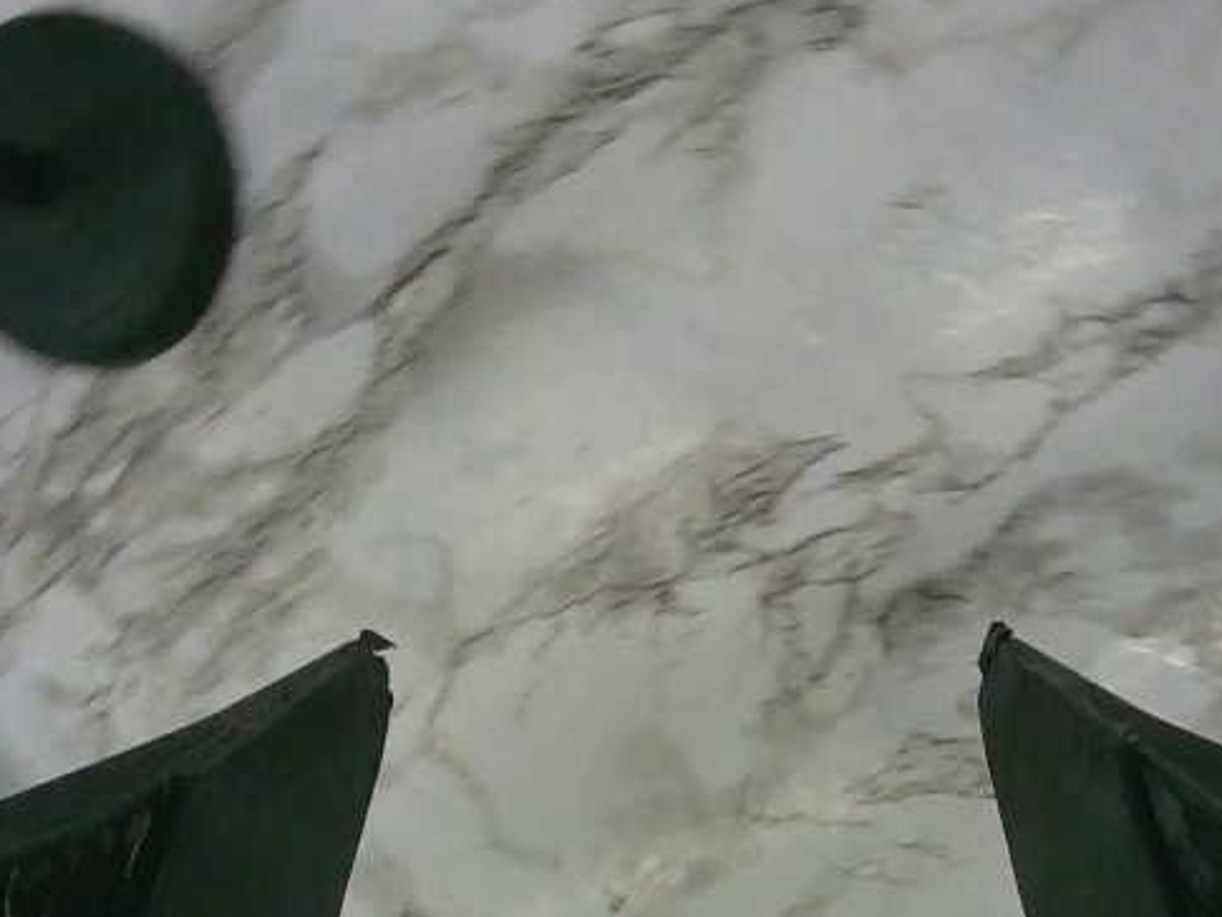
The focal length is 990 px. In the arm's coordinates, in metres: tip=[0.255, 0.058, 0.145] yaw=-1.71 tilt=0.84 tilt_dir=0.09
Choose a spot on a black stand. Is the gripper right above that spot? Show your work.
Black stand: pixel (69, 152)
Going straight down, the gripper lands at: (818, 580)
Offset right in the image ≈ -0.225 m
Offset up in the image ≈ 0.132 m
Image right, in the arm's axes = (cos(yaw), sin(yaw)) = (cos(-1.71), sin(-1.71)) = (-0.139, -0.990)
Image up, in the arm's axes = (-sin(yaw), cos(yaw)) = (0.990, -0.139)
Move = offset right * image right + offset up * image up = -0.225 * (-0.139, -0.990) + 0.132 * (0.990, -0.139) = (0.162, 0.204) m
New position = tip + move = (0.255, 0.058) + (0.162, 0.204) = (0.417, 0.262) m
Distance to move = sqrt(0.162^2 + 0.204^2) = 0.260 m
Lined up (within 0.02 m)? 0.260 >= 0.02, so no
